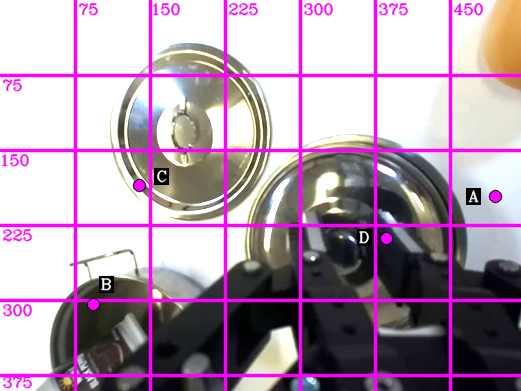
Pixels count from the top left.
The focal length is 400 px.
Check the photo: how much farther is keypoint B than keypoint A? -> Approximately 57 mm
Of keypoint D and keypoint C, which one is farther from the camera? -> Keypoint C
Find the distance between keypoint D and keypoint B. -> Approximately 180 mm
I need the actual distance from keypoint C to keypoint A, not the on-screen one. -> Approximately 195 mm
